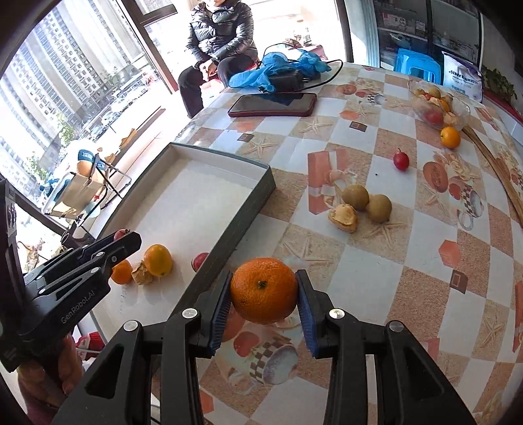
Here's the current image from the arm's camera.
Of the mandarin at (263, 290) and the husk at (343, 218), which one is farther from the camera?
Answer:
The husk is deeper.
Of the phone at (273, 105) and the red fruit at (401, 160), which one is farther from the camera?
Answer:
The phone is deeper.
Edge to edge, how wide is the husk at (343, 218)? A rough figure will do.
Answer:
Looks like 0.03 m.
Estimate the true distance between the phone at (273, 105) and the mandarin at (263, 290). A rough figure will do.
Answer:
Approximately 0.33 m.
